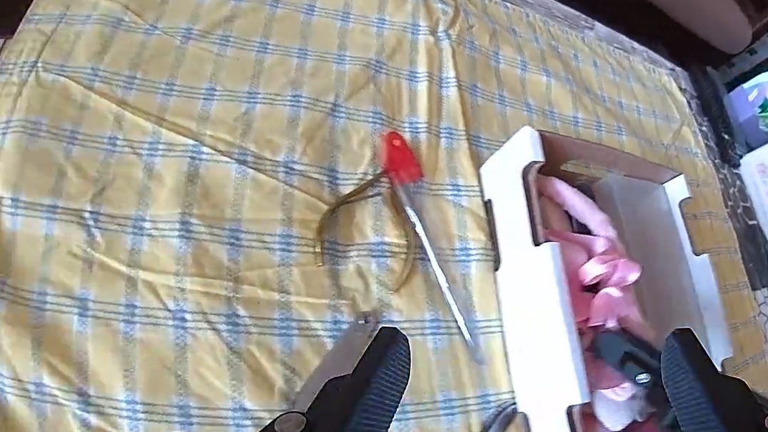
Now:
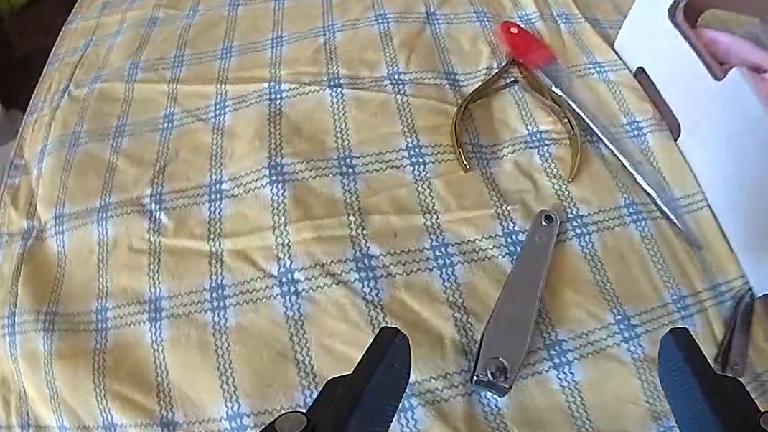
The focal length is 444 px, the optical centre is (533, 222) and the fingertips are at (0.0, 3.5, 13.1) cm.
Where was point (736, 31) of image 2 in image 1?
[593, 182]
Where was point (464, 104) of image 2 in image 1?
[334, 205]
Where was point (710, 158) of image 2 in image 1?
[513, 298]
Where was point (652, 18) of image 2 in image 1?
[508, 169]
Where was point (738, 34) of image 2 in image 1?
[593, 187]
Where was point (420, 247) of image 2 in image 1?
[272, 317]
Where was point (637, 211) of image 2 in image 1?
[437, 326]
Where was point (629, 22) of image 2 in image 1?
[496, 158]
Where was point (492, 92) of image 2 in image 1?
[359, 199]
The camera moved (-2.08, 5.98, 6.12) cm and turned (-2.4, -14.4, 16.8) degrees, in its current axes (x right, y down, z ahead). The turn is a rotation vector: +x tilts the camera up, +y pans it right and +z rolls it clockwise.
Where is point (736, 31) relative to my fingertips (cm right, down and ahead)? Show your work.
Same point in image 1: (593, 182)
Lens distortion: too large to triangulate
Depth by eye ≈ 26.9 cm
Right of the camera ≈ 14.3 cm
Down from the camera ≈ -13.4 cm
Offset = (right, down, depth) - fingertips = (14.3, -13.4, 26.9) - (0.0, 3.5, 13.1) = (14.3, -16.9, 13.8) cm
Would the fingertips close on that exact spot? no
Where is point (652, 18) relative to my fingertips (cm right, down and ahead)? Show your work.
Same point in image 1: (508, 169)
Lens distortion: too large to triangulate
Depth by eye ≈ 22.0 cm
Right of the camera ≈ 6.5 cm
Down from the camera ≈ -11.3 cm
Offset = (right, down, depth) - fingertips = (6.5, -11.3, 22.0) - (0.0, 3.5, 13.1) = (6.5, -14.8, 8.9) cm
Would the fingertips close on that exact spot? no
